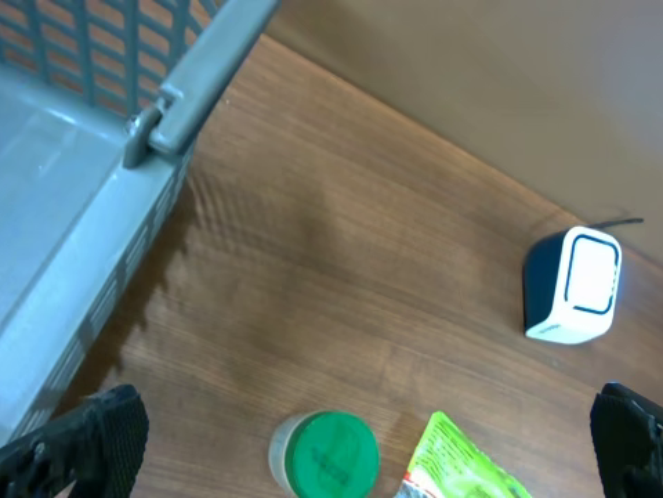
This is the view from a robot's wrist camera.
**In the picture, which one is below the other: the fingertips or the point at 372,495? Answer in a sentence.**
In the picture, the point at 372,495 is below the fingertips.

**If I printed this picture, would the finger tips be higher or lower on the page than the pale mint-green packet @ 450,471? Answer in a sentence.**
In the picture, the finger tips appear higher than the pale mint-green packet @ 450,471.

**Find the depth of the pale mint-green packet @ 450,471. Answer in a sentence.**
From the viewpoint of this photo, the pale mint-green packet @ 450,471 is 41.5 cm away.

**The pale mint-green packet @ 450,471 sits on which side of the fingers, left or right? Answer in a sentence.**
The side of the gripper that the pale mint-green packet @ 450,471 is on is the right.

